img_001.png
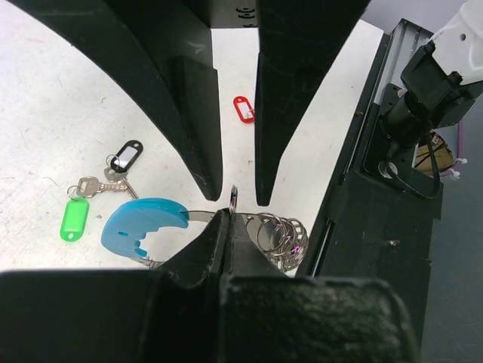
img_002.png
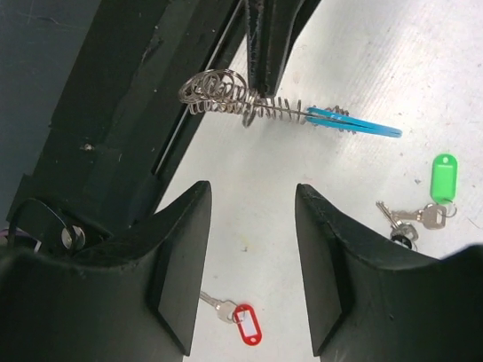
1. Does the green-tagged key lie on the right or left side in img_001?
left
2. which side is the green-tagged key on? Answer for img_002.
right
